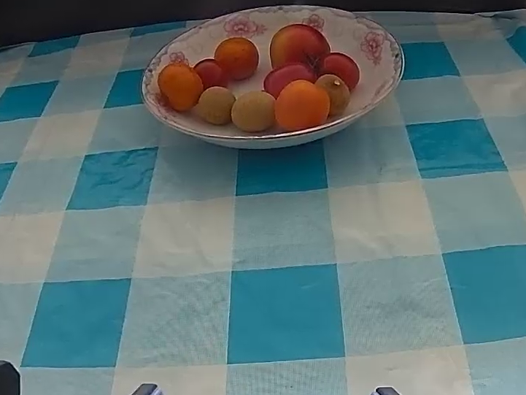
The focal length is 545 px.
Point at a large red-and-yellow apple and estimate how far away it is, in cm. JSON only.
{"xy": [298, 43], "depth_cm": 33.5}
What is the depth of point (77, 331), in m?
0.263
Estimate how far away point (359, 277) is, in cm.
26.3
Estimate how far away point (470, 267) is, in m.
0.255
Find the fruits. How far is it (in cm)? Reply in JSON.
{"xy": [271, 81], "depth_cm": 32.9}
